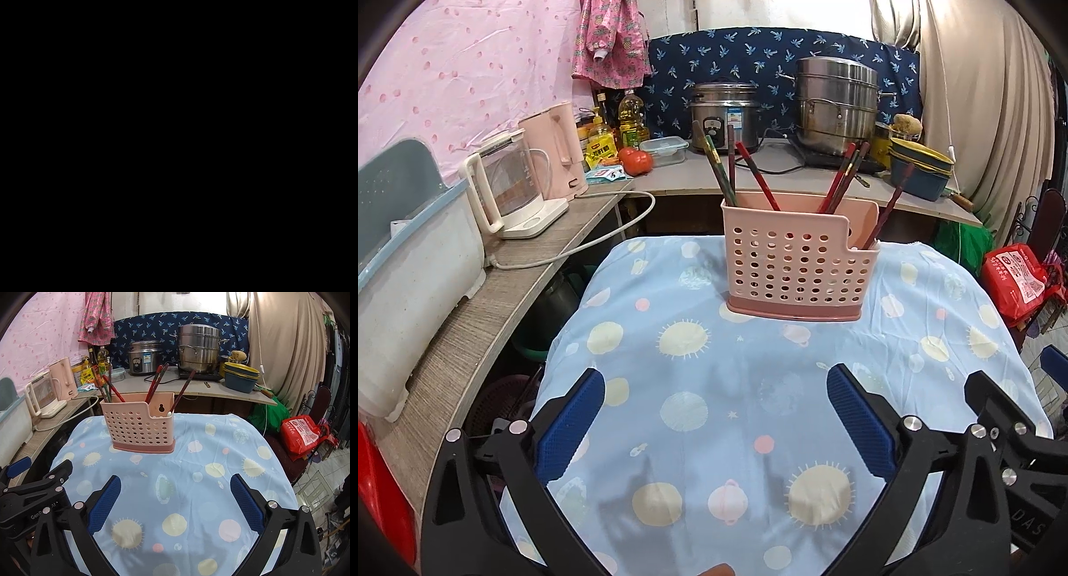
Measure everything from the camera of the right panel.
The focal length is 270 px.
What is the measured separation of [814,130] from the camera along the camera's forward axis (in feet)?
2.310

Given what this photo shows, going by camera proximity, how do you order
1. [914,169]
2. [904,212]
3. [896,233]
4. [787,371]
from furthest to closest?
[896,233]
[904,212]
[914,169]
[787,371]

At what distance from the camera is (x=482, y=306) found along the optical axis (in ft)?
1.015

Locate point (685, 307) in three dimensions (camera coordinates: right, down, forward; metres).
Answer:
(-0.040, 0.028, 0.376)

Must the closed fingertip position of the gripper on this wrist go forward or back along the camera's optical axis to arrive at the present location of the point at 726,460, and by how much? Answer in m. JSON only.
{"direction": "forward", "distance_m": 0.088}

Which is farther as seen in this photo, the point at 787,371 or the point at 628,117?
the point at 628,117

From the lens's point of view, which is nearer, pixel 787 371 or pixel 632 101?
pixel 787 371

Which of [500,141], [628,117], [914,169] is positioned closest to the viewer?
[500,141]

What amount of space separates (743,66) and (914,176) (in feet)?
2.550

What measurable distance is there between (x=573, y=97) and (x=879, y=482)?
52.27 inches

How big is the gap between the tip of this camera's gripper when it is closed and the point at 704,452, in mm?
156

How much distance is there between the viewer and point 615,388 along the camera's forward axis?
0.921 feet

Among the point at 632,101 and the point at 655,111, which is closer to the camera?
the point at 632,101

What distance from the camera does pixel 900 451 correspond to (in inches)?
2.06

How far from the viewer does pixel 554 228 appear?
0.475 m

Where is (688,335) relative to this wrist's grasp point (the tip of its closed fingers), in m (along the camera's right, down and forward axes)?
(-0.031, 0.025, 0.207)

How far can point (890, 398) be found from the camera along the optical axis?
241 mm

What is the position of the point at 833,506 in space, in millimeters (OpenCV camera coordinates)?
(108, 198, 168)

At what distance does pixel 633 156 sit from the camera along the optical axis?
0.726 metres

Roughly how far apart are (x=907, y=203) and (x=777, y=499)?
748mm

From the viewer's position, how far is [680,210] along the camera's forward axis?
80.7 cm

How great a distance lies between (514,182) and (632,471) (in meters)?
0.549

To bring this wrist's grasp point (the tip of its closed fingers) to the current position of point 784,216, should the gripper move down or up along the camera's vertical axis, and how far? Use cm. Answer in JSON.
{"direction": "up", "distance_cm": 10.7}

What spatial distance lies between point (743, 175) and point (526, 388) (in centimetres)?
76.1

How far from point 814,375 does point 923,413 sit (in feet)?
0.479

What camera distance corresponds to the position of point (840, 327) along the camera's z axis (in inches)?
12.65

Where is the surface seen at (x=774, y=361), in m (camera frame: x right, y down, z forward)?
(0.069, 0.085, 0.299)
